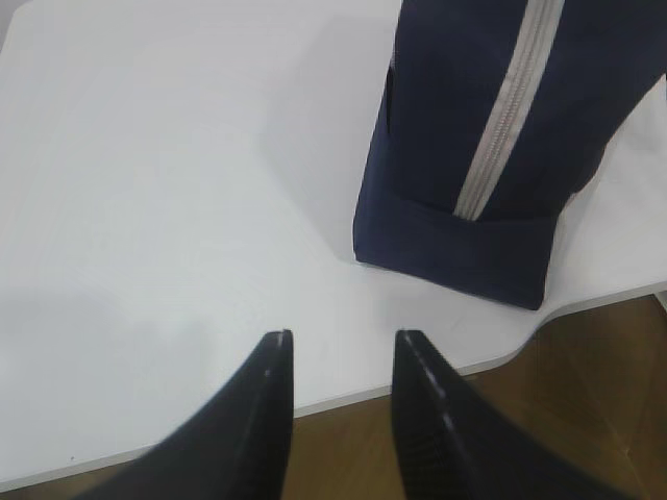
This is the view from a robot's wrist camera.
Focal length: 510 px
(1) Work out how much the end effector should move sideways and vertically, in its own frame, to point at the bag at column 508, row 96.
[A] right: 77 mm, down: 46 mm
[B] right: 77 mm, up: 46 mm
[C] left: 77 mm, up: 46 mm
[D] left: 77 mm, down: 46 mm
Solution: B
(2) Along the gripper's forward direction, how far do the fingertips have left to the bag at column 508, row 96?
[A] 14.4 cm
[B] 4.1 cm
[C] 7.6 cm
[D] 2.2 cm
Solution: A
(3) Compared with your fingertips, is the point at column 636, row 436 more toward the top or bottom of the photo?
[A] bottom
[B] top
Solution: A
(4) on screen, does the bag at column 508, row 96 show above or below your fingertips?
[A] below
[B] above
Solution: B
